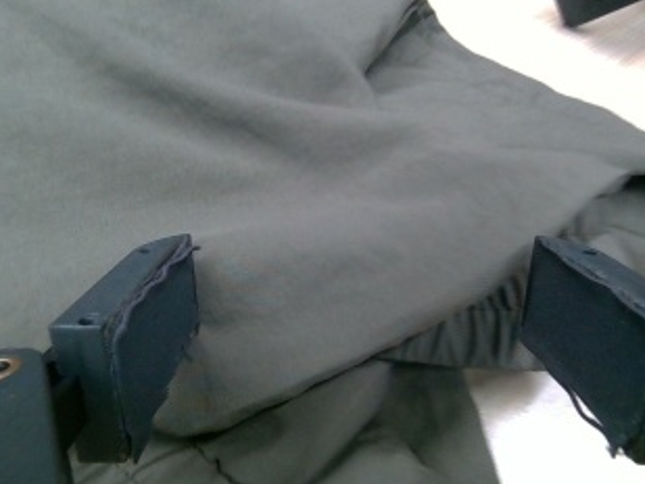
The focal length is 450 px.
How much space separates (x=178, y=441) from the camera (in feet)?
0.359

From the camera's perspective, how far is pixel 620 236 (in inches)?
6.53

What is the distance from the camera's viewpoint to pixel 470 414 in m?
0.123

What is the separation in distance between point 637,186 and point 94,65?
20.5 centimetres

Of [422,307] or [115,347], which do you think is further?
[422,307]

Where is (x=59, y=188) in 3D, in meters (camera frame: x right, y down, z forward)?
(-0.075, -0.015, 0.129)

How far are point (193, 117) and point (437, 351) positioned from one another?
0.345ft

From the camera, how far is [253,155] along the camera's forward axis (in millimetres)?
145

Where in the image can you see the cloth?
(320, 201)

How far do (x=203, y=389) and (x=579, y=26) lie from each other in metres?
0.290

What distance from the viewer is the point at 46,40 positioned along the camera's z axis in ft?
0.497

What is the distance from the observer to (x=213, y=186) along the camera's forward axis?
138mm

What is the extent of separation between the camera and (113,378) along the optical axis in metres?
0.065

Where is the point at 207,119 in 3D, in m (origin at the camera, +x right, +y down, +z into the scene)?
(-0.037, -0.040, 0.147)

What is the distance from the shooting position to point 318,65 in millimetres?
165

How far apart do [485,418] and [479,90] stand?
0.143 metres

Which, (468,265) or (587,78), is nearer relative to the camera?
(468,265)

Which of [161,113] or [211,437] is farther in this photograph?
[161,113]
